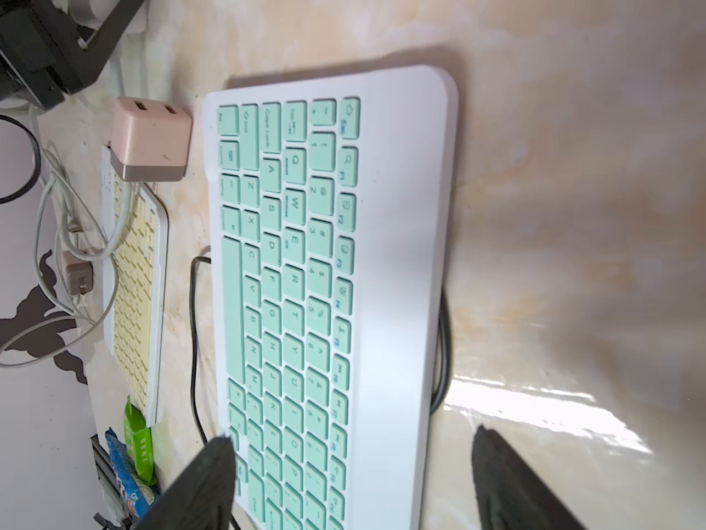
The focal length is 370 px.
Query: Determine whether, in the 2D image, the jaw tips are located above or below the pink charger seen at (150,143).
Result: below
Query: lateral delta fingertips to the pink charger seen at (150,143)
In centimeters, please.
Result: 13.0 to the left
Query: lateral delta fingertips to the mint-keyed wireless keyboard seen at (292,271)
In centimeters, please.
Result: 3.0 to the left
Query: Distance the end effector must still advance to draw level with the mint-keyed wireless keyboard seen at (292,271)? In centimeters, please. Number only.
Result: 9.6
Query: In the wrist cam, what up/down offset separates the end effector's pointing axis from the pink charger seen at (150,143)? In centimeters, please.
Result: 3.7 up
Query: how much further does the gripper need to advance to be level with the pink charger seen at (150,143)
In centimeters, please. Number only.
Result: 17.5
